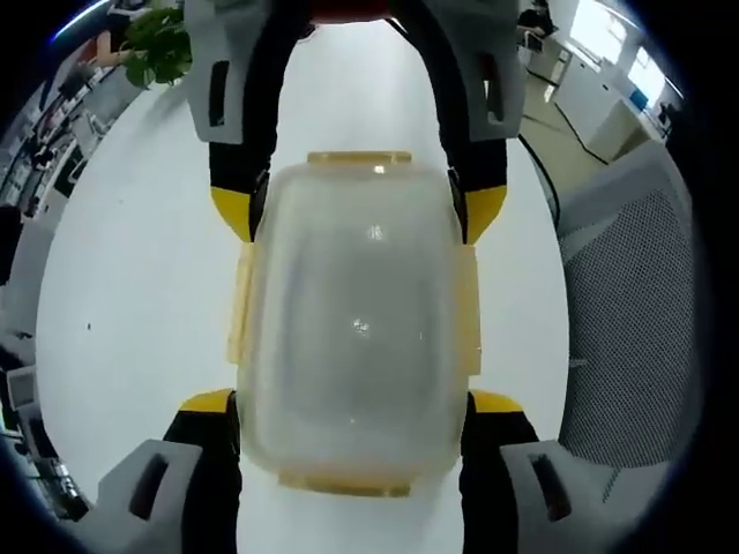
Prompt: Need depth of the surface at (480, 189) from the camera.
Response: 0.094 meters

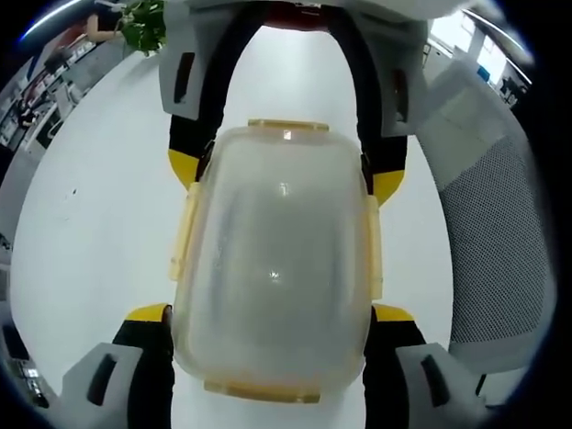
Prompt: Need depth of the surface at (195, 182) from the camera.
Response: 0.112 meters

